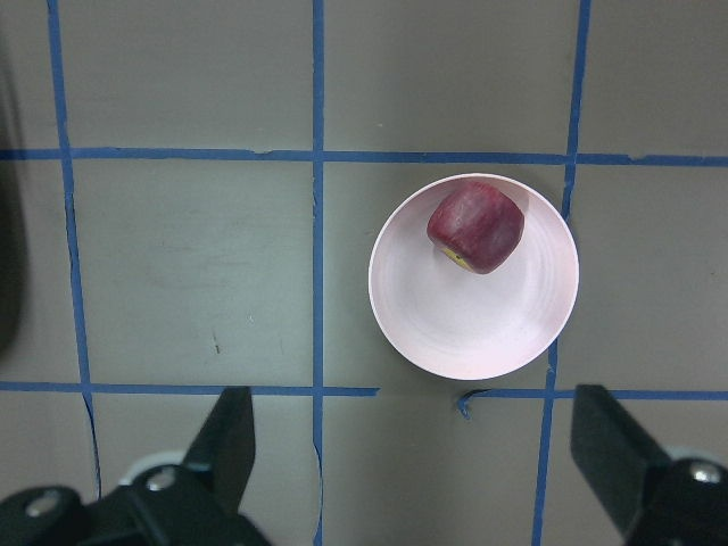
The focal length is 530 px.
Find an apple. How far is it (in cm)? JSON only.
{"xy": [476, 224], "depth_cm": 43.7}
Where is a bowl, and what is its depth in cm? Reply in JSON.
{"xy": [463, 324], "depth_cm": 52.5}
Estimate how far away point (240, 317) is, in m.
0.53
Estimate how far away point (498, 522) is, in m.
0.58
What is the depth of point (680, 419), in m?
0.55
